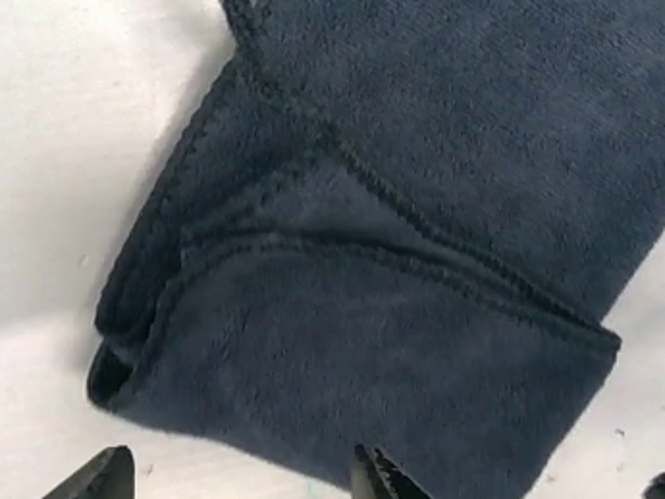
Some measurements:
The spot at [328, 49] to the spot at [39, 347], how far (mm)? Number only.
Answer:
104
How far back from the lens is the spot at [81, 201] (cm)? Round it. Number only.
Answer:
18
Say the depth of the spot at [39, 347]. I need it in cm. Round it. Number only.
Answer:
19
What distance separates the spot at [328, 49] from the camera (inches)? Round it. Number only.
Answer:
7
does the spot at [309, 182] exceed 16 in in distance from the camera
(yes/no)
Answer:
No
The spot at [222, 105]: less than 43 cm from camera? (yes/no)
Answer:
Yes
